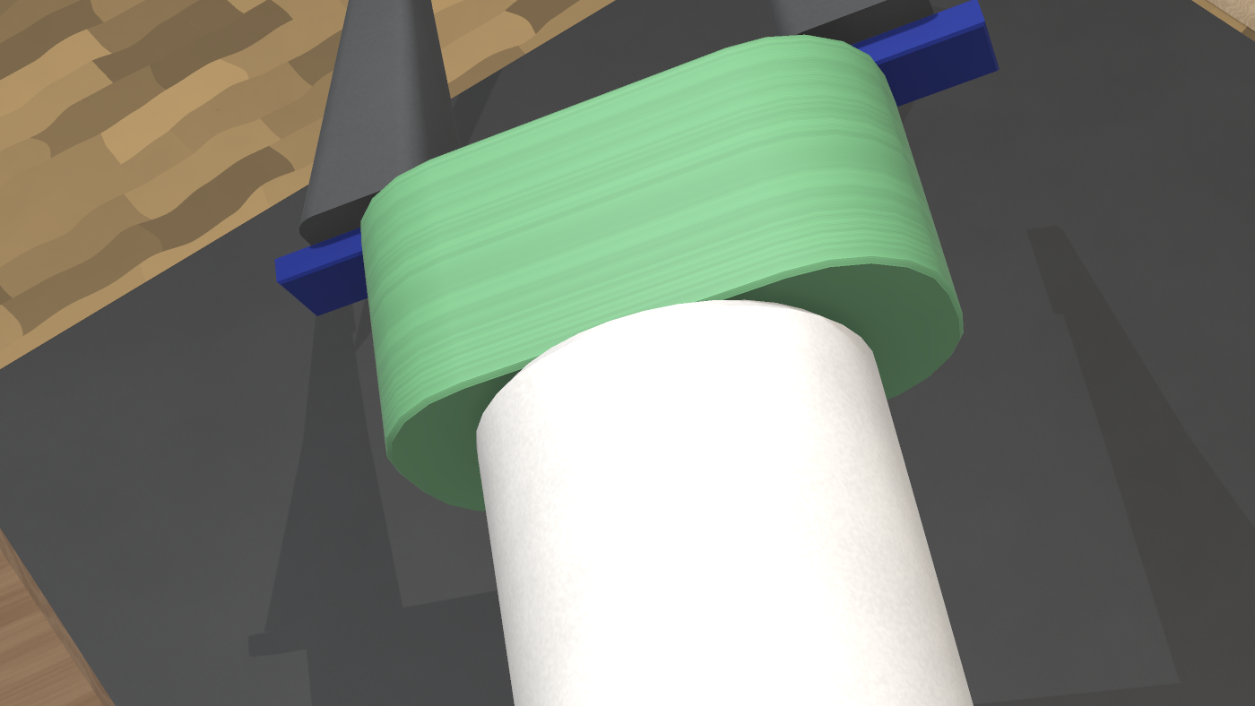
the point at (20,590) camera depth: 37.0 cm
the point at (42,643) camera depth: 38.9 cm
the point at (229,316) camera depth: 56.3 cm
the point at (99,665) camera depth: 49.1 cm
the point at (981,227) camera depth: 57.7 cm
the point at (6,606) camera depth: 37.2 cm
